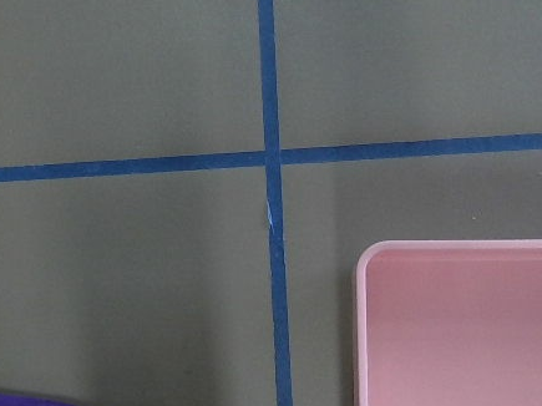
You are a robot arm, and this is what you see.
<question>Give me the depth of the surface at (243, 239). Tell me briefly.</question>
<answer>Approximately 380 mm.</answer>
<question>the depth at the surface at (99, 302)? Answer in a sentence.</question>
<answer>I'd say 379 mm.</answer>
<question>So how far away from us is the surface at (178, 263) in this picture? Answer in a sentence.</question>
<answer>Its depth is about 379 mm.</answer>
